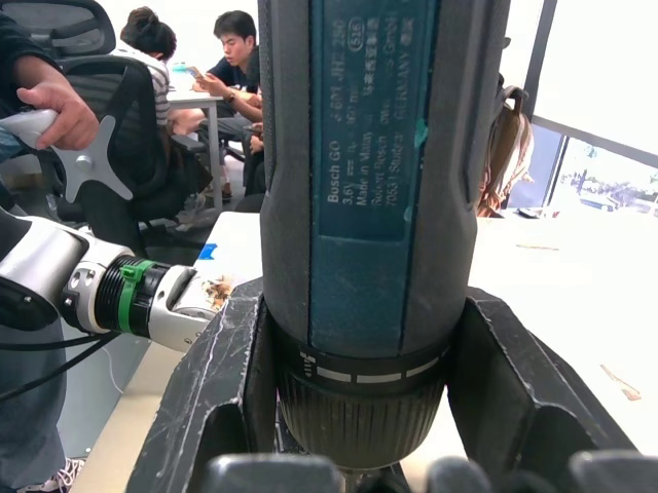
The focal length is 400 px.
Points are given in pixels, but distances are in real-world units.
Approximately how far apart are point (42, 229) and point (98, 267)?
5.0 centimetres

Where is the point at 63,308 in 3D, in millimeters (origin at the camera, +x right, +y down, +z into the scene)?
(-185, 43, 276)

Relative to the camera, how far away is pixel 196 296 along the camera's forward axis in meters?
0.275

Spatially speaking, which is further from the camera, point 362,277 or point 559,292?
point 559,292

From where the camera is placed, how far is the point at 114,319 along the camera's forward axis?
0.275 meters

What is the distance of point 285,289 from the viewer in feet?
0.222

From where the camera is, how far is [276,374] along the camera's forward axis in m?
0.081

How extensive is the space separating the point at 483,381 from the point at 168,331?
24.4cm

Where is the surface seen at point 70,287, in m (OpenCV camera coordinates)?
(-0.180, 0.028, 0.276)

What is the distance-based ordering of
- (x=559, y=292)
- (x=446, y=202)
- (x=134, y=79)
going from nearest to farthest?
(x=446, y=202) → (x=559, y=292) → (x=134, y=79)

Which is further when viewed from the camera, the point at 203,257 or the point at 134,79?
the point at 134,79

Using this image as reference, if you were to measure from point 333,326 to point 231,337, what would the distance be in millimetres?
16

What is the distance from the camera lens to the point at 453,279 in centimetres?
6.6

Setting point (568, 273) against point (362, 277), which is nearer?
point (362, 277)

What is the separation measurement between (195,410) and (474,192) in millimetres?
53

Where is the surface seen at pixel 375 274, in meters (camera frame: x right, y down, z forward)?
(0.007, 0.004, 0.062)

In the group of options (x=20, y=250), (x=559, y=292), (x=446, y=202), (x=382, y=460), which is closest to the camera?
(x=446, y=202)

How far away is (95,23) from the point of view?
3.580 ft

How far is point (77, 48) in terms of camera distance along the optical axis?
1.080m

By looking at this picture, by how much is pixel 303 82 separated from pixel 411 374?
0.169 feet

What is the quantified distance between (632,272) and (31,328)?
2.021 feet

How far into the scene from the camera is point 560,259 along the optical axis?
20.28 inches

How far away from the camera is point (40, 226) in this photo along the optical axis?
285mm
